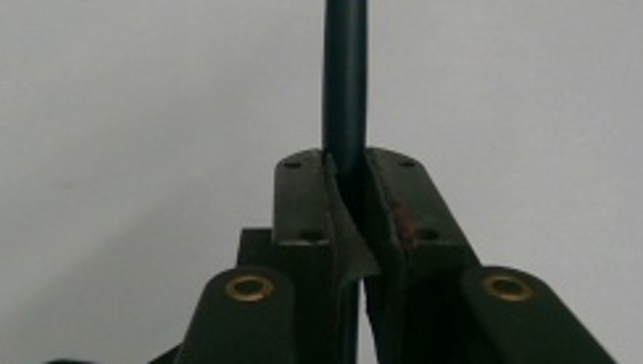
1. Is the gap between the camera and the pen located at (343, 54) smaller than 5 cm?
no
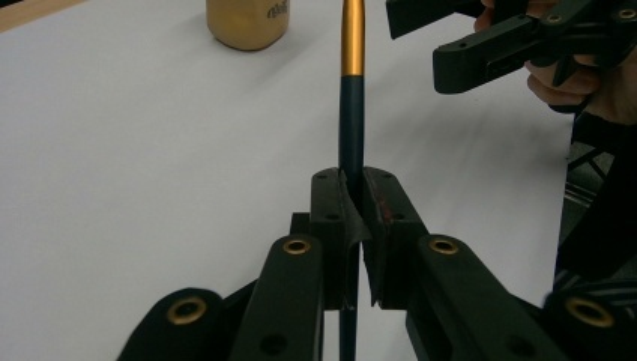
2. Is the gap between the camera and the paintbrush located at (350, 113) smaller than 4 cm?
no
